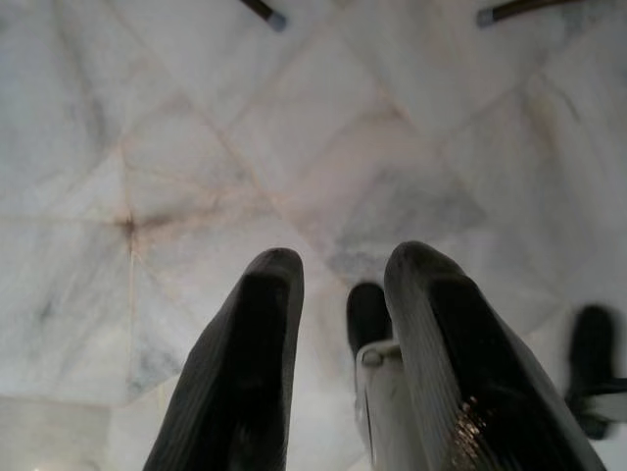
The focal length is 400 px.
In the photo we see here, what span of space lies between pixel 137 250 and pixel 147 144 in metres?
0.187

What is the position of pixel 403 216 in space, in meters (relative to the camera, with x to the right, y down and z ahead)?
(0.141, -0.029, 0.660)

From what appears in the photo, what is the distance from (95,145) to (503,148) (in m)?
0.703

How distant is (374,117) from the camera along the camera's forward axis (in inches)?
26.31

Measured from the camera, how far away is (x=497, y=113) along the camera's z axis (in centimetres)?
65.3

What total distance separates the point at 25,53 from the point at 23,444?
2.368ft

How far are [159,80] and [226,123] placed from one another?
148 millimetres

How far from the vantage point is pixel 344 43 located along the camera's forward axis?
2.218ft

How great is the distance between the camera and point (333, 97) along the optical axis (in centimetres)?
67.5

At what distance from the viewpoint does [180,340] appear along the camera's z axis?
2.257 ft

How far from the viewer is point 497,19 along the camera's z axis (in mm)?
636

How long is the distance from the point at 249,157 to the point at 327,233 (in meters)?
0.186

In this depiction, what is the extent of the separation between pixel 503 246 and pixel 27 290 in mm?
830

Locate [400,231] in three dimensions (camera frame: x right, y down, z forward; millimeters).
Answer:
(137, -5, 660)

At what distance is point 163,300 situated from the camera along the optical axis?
693 millimetres

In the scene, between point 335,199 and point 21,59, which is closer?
point 335,199

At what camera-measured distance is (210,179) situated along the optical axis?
69.1cm

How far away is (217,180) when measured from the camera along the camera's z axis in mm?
689

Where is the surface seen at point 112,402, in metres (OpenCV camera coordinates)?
(-0.359, 0.295, 0.699)

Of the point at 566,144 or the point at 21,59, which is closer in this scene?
the point at 566,144
